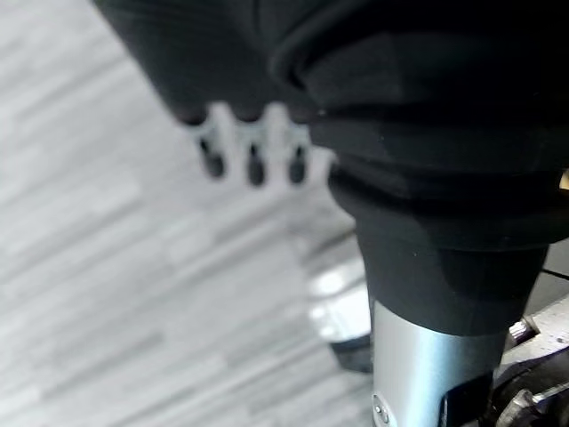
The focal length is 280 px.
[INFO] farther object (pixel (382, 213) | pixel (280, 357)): Pixel (280, 357)
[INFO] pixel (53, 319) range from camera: 58.8 centimetres
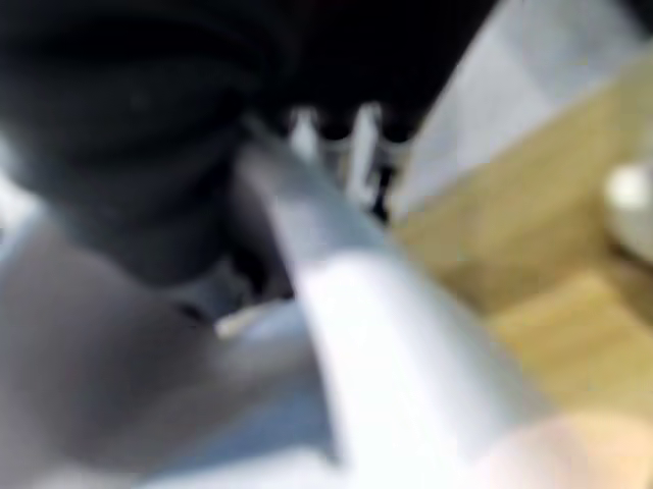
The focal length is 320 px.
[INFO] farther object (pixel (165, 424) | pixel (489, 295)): Pixel (489, 295)
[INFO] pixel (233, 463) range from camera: 7.7 centimetres
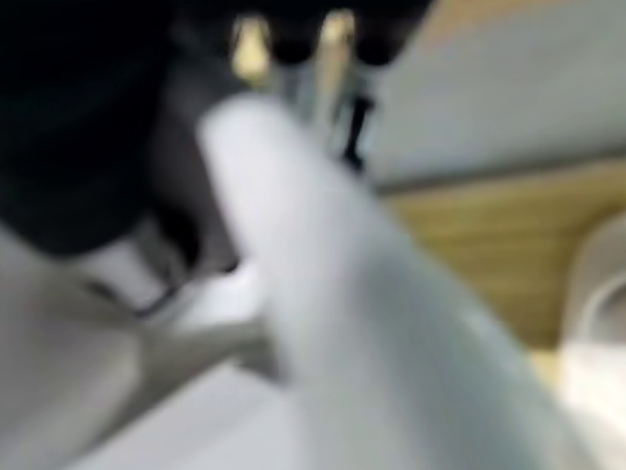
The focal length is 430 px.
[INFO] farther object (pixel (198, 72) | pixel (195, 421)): Pixel (195, 421)
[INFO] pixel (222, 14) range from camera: 6.7 centimetres
